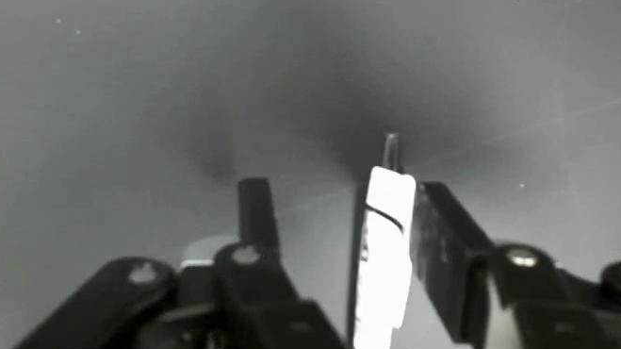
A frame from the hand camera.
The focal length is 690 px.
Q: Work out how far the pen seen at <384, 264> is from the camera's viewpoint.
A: About 20.5cm.
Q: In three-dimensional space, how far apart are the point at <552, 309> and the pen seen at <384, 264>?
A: About 9.6cm.
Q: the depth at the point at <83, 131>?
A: About 19.1cm.
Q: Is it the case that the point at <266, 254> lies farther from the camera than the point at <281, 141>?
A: No.
